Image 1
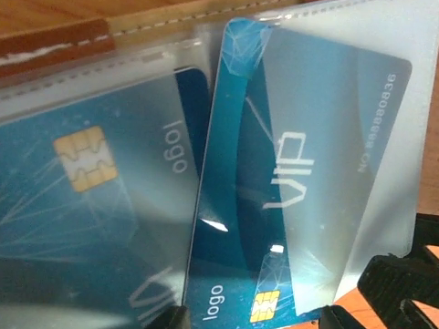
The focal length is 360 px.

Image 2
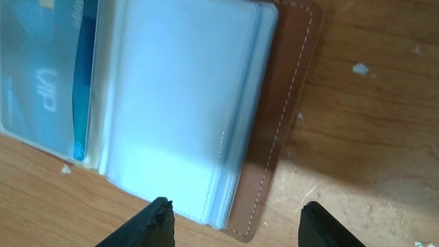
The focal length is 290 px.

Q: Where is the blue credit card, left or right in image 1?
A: right
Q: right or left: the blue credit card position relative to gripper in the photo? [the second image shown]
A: left
